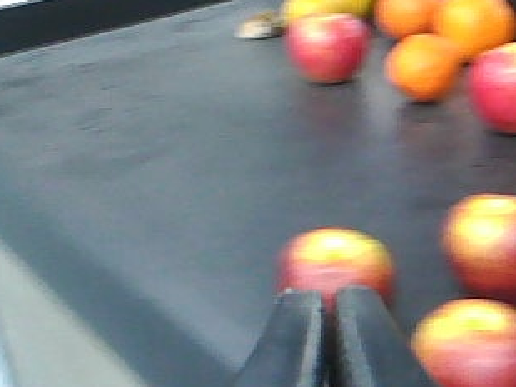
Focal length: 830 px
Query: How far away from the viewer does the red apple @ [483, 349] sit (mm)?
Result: 418 millimeters.
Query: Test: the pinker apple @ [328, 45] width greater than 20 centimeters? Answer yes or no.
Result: No.
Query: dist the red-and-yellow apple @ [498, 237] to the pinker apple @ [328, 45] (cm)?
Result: 51.7 centimeters.
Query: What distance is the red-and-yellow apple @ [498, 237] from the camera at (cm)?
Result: 52.7 centimeters.
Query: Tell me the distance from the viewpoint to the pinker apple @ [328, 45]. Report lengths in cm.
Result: 100.0 centimeters.
